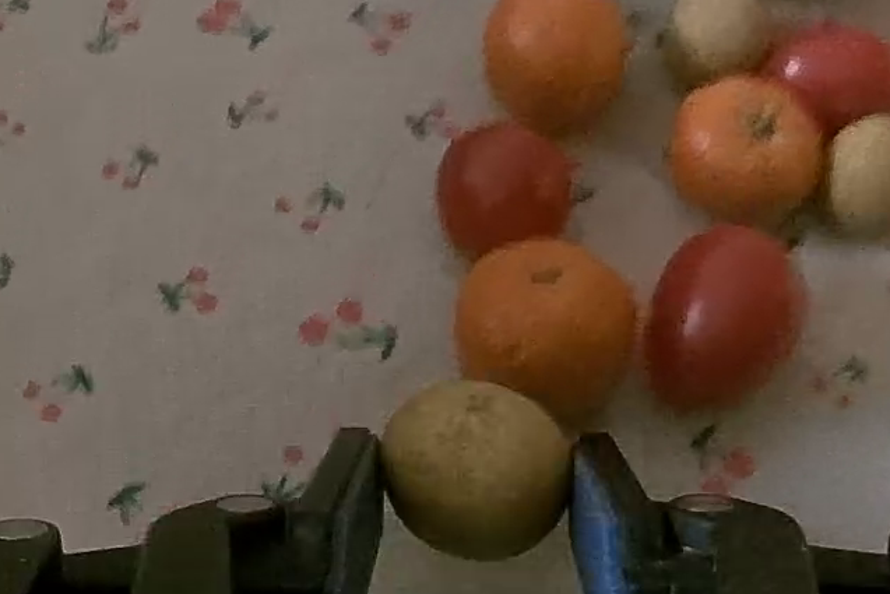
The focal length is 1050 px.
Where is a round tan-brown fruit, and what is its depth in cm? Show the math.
Position in the image: (477, 471)
Endpoints: (445, 554), (501, 386)
Apparent size = √((501 − 445)² + (554 − 386)²) = 177 px
Physical size ≈ 2.6 cm
Depth = focal length × physical size ÷ apparent size = 1050 × 2.6 ÷ 177 = 15.4 cm
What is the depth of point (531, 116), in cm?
23.1
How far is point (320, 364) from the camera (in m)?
0.203
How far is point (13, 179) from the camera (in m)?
0.216
